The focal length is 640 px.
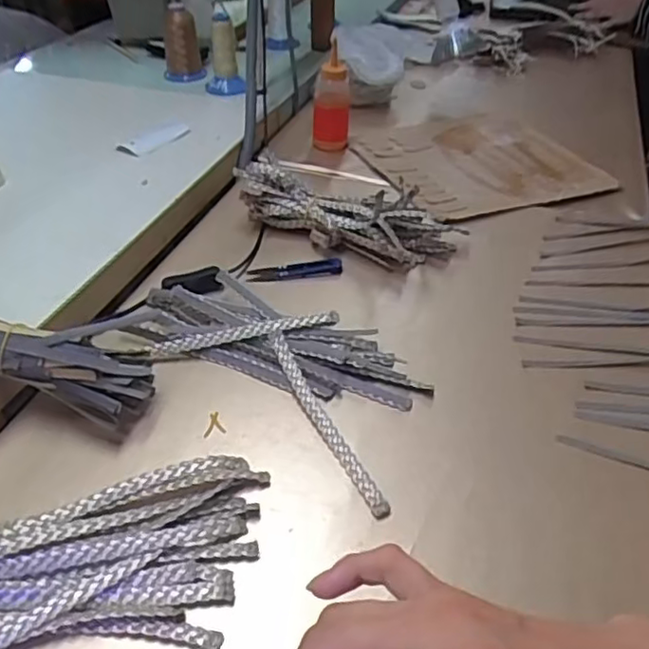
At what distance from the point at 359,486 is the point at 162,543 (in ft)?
0.47

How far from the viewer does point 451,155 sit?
2.970ft

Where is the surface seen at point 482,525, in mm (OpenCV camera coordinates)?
(112, 143, 455)

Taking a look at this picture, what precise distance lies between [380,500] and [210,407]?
0.17 m

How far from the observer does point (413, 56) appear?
1.20 metres

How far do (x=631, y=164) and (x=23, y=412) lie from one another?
4.059ft

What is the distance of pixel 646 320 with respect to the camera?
623 millimetres

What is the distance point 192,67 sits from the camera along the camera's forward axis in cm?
105.1

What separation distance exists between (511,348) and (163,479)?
1.086 feet

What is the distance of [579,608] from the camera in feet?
1.38

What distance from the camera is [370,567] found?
248 mm

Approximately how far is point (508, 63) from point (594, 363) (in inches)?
30.88

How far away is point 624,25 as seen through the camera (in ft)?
4.54

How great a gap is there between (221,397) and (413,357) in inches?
6.75

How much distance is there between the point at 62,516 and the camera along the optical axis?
445 millimetres

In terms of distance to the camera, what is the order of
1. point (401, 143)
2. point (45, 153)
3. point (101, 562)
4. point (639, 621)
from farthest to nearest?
point (401, 143)
point (45, 153)
point (101, 562)
point (639, 621)

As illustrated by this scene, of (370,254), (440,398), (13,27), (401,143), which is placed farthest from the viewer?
(13,27)

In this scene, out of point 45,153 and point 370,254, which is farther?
point 45,153

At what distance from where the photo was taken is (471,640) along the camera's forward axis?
0.626 feet

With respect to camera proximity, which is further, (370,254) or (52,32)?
(52,32)

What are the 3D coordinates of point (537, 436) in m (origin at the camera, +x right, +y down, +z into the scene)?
(0.170, 0.090, 0.512)

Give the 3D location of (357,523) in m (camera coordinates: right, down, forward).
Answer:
(0.023, 0.140, 0.452)

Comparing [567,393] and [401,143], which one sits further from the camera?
[401,143]
